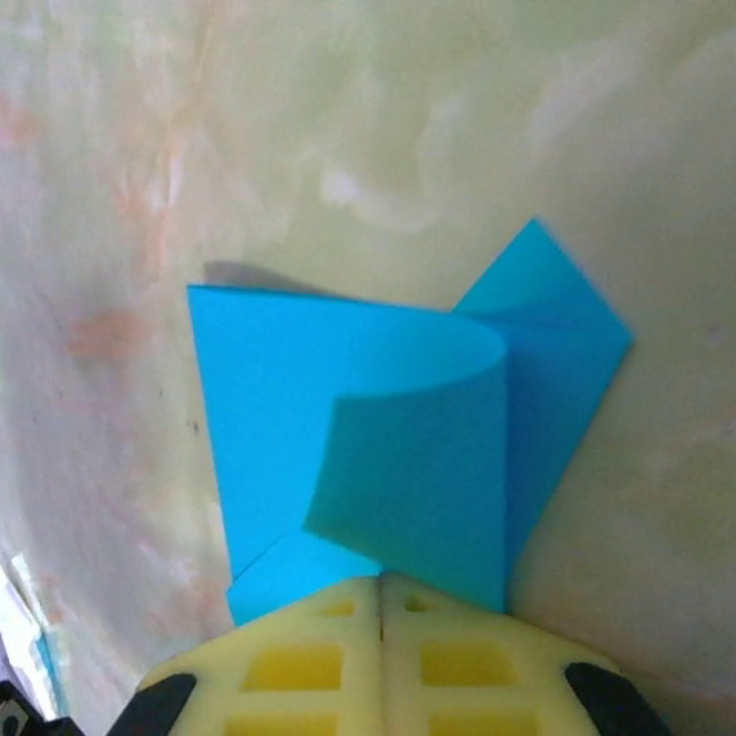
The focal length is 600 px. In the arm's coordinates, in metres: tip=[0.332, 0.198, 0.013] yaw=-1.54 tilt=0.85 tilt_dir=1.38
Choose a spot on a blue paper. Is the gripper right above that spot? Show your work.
Blue paper: at (381, 431)
Spot straight below the gripper: (395, 594)
Error right in the image ≈ 0.002 m
Error up in the image ≈ 0.029 m
Image right, in the arm's axes = (cos(yaw), sin(yaw)) = (cos(-1.54), sin(-1.54)) = (0.031, -1.000)
Image up, in the arm's axes = (-sin(yaw), cos(yaw)) = (1.000, 0.031)
Move = error right · image right + error up · image up = 0.002 · (0.031, -1.000) + 0.029 · (1.000, 0.031) = (0.029, -0.001) m
Target = tip + move = (0.332, 0.198) + (0.029, -0.001) = (0.361, 0.197) m
Distance to move = √(0.029² + (-0.001)²) = 0.029 m
Lined up (within 0.02 m)? 0.029 ≥ 0.02, so no
